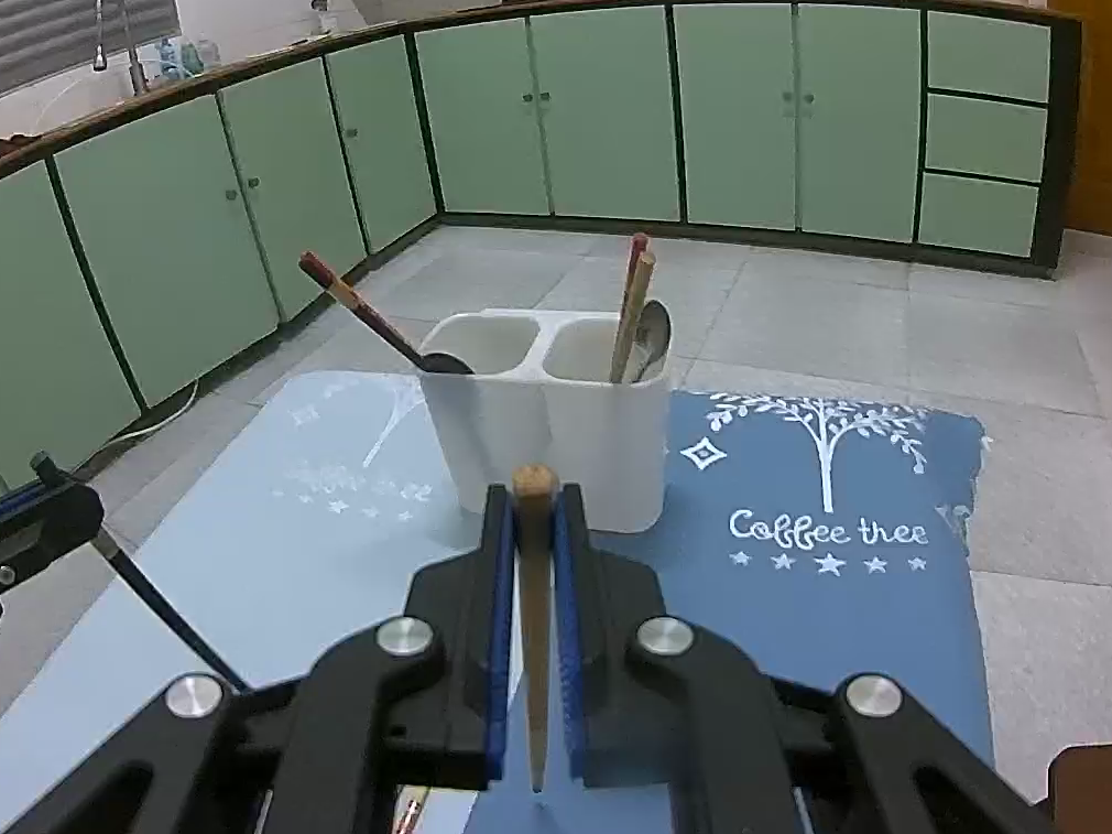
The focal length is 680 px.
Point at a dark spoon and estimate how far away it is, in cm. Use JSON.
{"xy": [377, 322], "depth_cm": 37.5}
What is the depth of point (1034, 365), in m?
1.270
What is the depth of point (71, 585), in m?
1.080
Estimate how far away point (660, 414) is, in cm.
37.8
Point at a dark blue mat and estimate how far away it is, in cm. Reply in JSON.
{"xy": [839, 614], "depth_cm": 33.7}
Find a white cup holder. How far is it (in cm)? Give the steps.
Position in the image: (547, 437)
Endpoints: (432, 420), (667, 420)
Size in the image = 667 − 432 = 235 px
Actual size ≈ 14.4 cm
Depth = focal length × actual size / size in the image = 680 × 14.4 / 235 = 41.7 cm
